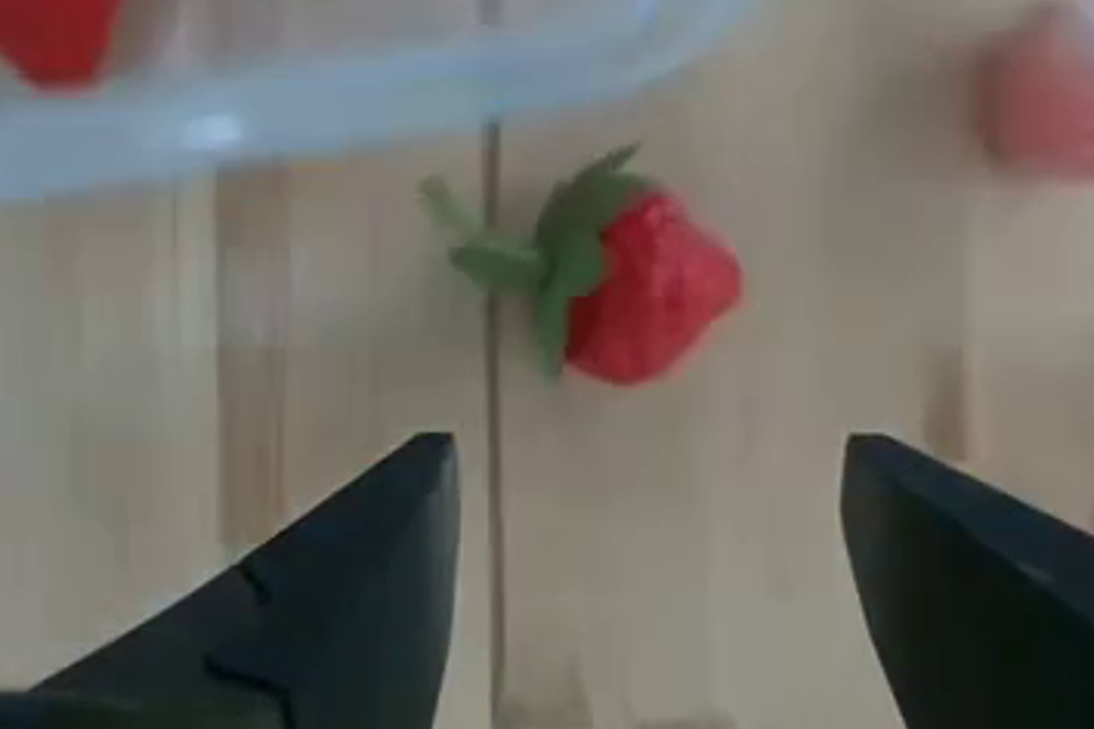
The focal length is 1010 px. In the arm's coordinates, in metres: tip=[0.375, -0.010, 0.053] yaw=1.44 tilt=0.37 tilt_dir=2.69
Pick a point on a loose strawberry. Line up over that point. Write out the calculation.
Loose strawberry: at (650, 285)
Going straight down, the gripper lands at: (596, 415)
Error right in the image ≈ 0.005 m
Error up in the image ≈ 0.022 m
Image right, in the arm's axes = (cos(yaw), sin(yaw)) = (cos(1.44), sin(1.44)) = (0.130, 0.991)
Image up, in the arm's axes = (-sin(yaw), cos(yaw)) = (-0.991, 0.130)
Move = error right * image right + error up * image up = 0.005 * (0.130, 0.991) + 0.022 * (-0.991, 0.130) = (-0.021, 0.008) m
New position = tip + move = (0.375, -0.010) + (-0.021, 0.008) = (0.354, -0.002) m
Distance to move = sqrt((-0.021)^2 + 0.008^2) = 0.022 m
Lined up before moving (within 0.02 m)? 0.022 >= 0.02, so no
